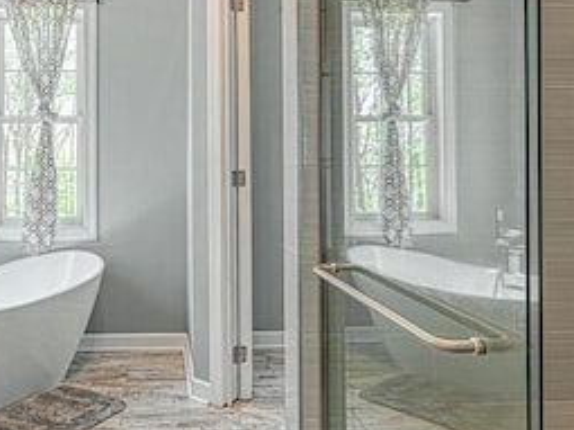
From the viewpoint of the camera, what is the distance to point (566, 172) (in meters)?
2.09

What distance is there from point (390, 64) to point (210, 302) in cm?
224

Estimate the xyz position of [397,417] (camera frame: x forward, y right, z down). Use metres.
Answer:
(1.71, 0.22, 0.42)

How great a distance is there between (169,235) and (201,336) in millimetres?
1160

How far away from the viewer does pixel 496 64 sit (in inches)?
50.6

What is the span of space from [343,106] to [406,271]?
0.50m

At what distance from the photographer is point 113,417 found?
3.55m

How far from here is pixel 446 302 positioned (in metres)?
1.47

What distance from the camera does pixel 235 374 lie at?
3.78m

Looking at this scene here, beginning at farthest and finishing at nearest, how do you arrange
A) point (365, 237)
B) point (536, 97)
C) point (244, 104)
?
point (244, 104), point (365, 237), point (536, 97)

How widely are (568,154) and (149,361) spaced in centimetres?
313

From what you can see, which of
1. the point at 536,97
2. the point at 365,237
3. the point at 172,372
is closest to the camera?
the point at 536,97

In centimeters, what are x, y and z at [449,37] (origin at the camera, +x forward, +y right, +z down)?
(145, 29, -33)

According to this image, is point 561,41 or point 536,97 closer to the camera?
point 536,97

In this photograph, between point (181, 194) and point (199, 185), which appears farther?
point (181, 194)

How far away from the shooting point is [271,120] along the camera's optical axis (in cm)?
495

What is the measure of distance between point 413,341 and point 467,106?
48 centimetres

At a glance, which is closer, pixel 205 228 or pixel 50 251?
pixel 205 228

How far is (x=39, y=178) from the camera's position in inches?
183

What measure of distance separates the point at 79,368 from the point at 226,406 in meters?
1.12

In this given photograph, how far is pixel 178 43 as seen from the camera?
4.83m

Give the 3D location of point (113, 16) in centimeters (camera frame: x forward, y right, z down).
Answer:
(475, -110, -125)

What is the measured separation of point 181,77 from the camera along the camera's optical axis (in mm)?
4857
